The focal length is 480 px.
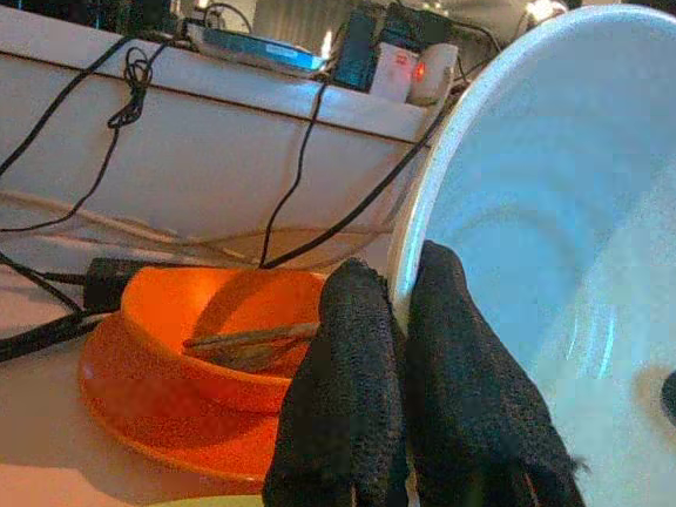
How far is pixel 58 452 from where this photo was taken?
261 mm

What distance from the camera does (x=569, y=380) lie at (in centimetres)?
15.8

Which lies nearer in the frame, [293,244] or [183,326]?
[183,326]

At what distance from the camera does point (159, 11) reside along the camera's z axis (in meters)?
0.449

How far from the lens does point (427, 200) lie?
0.083 meters

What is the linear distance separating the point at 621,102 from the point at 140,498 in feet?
0.876

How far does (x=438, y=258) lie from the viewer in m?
0.086

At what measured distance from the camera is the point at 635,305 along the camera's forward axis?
161 mm

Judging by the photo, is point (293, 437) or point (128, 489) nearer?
point (293, 437)

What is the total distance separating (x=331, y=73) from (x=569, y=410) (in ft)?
1.447

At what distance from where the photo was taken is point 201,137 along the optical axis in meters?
0.452

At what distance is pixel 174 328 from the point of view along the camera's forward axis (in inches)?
13.79

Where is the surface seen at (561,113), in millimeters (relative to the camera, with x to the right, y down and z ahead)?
(62, -39, 129)

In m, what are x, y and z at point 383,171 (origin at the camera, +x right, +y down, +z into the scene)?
(0.047, -0.084, 0.491)

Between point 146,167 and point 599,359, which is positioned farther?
point 146,167

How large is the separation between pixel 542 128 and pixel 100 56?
0.399 meters

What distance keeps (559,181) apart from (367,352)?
0.109m

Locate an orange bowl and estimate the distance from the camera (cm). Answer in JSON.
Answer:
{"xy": [214, 330], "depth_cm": 38.4}
